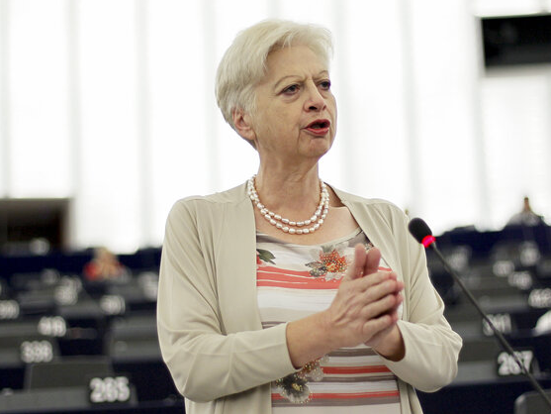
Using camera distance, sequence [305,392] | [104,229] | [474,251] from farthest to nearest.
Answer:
[104,229] > [474,251] > [305,392]

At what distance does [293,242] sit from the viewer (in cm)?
183

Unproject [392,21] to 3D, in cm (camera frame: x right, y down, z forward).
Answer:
(240, -382, 1898)

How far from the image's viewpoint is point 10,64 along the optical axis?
17670mm

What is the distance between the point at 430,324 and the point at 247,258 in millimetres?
382

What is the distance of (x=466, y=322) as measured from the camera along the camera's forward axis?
630 cm

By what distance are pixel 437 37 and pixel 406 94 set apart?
4.55 feet

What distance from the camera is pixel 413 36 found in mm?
18947

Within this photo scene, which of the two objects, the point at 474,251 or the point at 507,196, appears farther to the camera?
the point at 507,196

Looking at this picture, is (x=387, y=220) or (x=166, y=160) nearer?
(x=387, y=220)

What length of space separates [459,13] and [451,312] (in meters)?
13.2

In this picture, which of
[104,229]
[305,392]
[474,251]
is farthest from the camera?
[104,229]

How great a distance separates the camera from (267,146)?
6.06 ft

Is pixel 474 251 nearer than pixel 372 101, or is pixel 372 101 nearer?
pixel 474 251

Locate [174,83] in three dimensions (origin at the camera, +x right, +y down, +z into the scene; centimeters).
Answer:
(-199, -243, 1825)

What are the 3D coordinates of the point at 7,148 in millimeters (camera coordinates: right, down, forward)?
(-5084, -1117, 17581)

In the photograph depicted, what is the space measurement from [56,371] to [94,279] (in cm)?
761

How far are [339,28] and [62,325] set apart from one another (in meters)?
12.5

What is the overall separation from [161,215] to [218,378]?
16.5 m

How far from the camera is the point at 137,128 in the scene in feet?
59.0

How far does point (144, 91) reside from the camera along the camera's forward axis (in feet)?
59.4

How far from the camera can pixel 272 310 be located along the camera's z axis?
5.62 feet

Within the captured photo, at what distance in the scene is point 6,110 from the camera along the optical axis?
17.6m
